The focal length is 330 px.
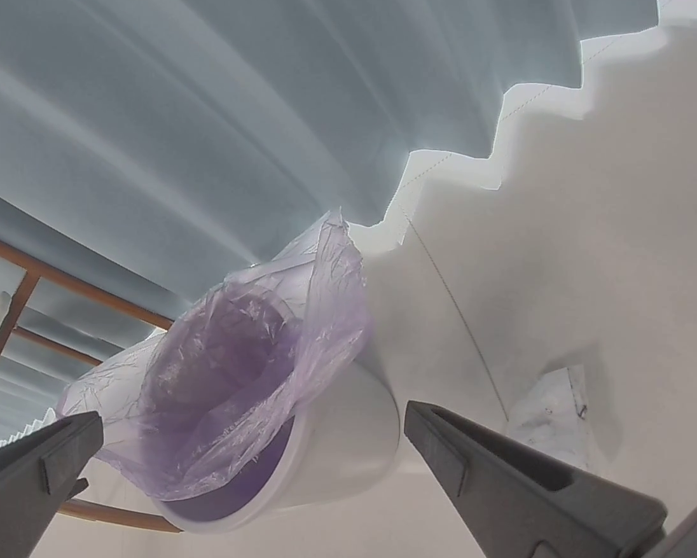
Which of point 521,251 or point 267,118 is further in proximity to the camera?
point 521,251

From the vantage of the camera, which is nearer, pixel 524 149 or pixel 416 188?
pixel 524 149

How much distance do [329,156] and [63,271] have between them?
0.540 m

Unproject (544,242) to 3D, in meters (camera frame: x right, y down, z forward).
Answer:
(0.262, -0.044, 0.424)

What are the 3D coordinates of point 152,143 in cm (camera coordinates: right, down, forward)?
(-23.7, -17.1, 34.2)

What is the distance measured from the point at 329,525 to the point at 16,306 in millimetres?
636

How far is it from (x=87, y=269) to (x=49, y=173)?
0.229 m

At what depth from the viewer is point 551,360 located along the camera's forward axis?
365mm

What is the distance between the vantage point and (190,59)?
0.974 ft

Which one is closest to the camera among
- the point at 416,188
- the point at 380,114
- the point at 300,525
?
the point at 300,525

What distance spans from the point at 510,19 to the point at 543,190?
9.67 inches

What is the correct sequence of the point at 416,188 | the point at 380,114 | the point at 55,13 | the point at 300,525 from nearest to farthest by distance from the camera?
the point at 55,13 → the point at 300,525 → the point at 380,114 → the point at 416,188

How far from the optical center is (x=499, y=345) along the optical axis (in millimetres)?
404

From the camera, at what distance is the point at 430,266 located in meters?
0.501

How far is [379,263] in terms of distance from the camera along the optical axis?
0.552m

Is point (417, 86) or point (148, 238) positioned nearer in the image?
point (417, 86)

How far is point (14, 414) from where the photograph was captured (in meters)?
0.824

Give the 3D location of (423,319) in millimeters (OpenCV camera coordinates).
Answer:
(106, 56, 472)

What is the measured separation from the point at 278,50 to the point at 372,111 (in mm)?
181

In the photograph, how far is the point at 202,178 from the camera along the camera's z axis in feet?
1.333

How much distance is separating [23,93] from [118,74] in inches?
4.65

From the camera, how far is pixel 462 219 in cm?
50.4

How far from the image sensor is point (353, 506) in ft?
1.283
